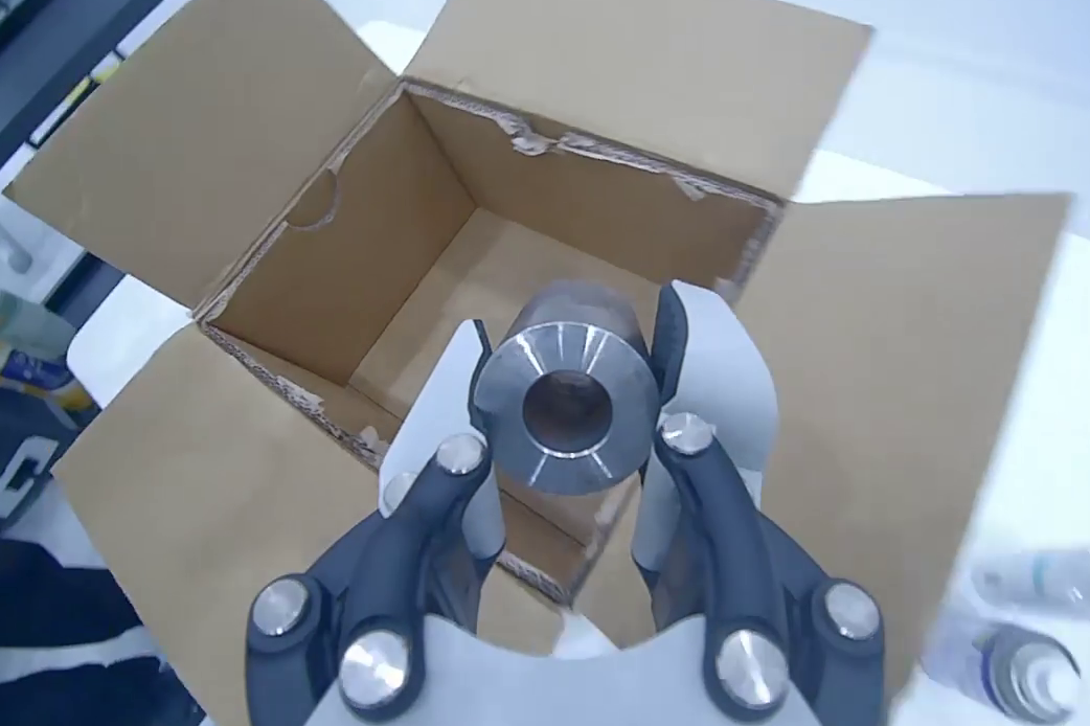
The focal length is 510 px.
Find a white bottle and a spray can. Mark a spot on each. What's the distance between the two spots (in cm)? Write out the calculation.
White bottle: pixel (1061, 579), depth ≈ 24.3 cm
Spray can: pixel (1022, 674), depth ≈ 21.8 cm
Offset in the image plane ≈ 5.2 cm
Depth offset = 24.3 − 21.8 = 2.5 cm
Total distance = √(offset in the image plane² + depth offset²) = √(5.2² + 2.5²) = 5.8 cm
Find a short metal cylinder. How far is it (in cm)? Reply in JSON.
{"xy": [565, 409], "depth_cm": 10.4}
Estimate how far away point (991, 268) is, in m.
0.193
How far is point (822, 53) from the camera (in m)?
0.289
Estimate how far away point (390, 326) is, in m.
0.470
